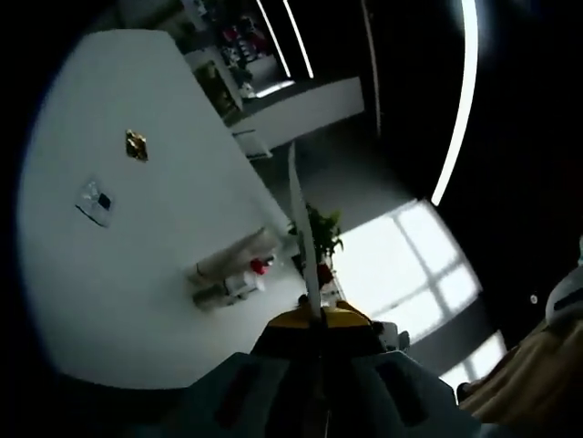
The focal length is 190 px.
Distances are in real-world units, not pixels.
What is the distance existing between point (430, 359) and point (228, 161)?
2.817 metres

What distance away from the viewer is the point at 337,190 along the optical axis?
9.368ft

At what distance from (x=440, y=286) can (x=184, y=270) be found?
267.8 cm

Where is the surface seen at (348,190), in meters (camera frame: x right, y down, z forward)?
(0.570, -0.521, 2.828)

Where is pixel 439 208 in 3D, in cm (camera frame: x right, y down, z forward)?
(197.0, -25.4, 247.0)

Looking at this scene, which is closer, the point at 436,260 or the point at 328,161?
the point at 436,260

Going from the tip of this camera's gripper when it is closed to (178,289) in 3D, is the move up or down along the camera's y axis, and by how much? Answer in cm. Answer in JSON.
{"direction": "down", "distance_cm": 5.6}

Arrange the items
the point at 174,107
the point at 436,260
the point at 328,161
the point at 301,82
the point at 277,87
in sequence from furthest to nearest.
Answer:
the point at 277,87
the point at 328,161
the point at 301,82
the point at 436,260
the point at 174,107

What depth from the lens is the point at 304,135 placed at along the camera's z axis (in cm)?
341.9

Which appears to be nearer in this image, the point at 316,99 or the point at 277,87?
the point at 316,99

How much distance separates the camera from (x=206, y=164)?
21.84 inches

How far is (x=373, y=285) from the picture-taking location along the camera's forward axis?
88.48 inches

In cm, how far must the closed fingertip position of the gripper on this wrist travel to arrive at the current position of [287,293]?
74.0

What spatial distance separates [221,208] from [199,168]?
0.481 ft

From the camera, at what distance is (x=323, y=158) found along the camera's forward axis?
313.3 cm

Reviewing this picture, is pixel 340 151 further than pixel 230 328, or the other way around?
pixel 340 151

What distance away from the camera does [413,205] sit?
257.6 cm

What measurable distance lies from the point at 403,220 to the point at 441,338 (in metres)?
1.730

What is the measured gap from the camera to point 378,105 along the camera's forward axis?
249.6 centimetres

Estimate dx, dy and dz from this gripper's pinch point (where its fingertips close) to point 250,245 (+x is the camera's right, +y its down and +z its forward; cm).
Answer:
(-8.8, -1.9, 16.0)

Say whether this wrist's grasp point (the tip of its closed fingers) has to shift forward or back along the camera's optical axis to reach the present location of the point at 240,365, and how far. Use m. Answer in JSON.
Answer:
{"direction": "back", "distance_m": 0.069}

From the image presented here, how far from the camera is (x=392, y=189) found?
8.954 ft

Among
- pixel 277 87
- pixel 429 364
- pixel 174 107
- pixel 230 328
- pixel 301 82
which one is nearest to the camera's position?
pixel 230 328

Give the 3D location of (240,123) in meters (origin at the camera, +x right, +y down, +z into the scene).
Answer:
(-0.954, -1.393, 2.273)

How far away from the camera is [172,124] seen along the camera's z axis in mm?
392

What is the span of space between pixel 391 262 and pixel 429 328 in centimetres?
103.8

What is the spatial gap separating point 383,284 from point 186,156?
2.376 metres
